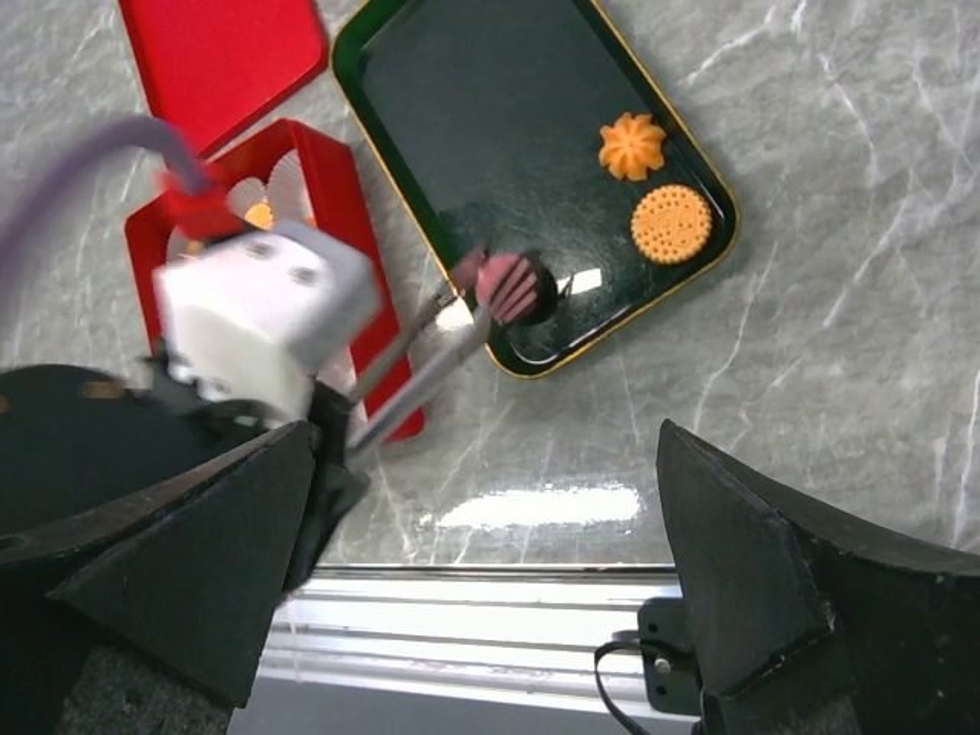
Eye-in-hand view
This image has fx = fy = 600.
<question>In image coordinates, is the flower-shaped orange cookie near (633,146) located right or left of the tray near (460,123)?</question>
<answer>right</answer>
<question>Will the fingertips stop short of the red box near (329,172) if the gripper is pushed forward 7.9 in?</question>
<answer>Yep.</answer>
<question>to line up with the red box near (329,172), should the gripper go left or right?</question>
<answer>left</answer>
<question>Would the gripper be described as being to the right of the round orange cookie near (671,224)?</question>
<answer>Nope.</answer>
